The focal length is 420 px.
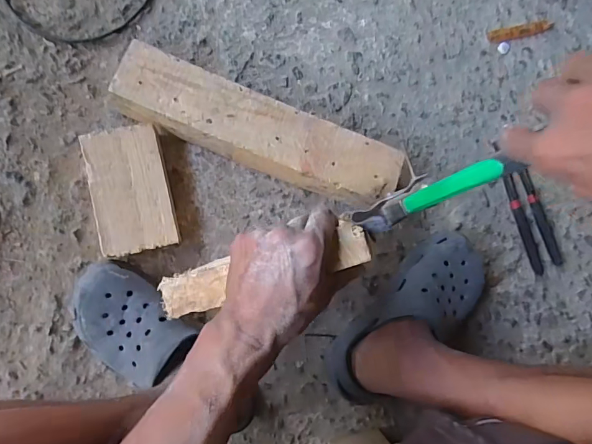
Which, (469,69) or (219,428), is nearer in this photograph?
(219,428)

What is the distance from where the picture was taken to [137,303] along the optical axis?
52.2 cm

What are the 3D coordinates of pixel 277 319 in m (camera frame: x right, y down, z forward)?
(-0.015, 0.077, 0.331)

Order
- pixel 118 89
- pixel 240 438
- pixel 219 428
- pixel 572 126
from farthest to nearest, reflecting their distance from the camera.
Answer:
1. pixel 240 438
2. pixel 118 89
3. pixel 219 428
4. pixel 572 126

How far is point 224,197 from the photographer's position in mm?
618

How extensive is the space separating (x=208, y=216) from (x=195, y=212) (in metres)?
0.020

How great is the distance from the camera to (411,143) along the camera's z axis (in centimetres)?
68.5

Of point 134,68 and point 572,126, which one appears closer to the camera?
point 572,126

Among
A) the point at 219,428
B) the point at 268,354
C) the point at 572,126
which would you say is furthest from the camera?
the point at 268,354

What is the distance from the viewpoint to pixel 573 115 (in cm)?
22.9

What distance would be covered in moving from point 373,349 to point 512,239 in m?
0.326

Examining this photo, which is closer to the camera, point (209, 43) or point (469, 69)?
point (209, 43)

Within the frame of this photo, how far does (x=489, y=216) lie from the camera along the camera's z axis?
703 mm

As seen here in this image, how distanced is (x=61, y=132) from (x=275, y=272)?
0.436m

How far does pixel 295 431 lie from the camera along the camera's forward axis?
2.028 ft

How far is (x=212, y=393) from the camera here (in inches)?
11.67

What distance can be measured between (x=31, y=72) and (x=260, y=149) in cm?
35.4

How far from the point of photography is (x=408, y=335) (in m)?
0.533

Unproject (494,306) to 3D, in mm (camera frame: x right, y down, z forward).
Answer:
(315, 135, 694)

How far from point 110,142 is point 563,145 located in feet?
1.656

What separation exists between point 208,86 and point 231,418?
407mm

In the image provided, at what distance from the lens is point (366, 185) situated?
22.42 inches

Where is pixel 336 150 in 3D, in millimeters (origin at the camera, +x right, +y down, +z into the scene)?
(54, -96, 568)
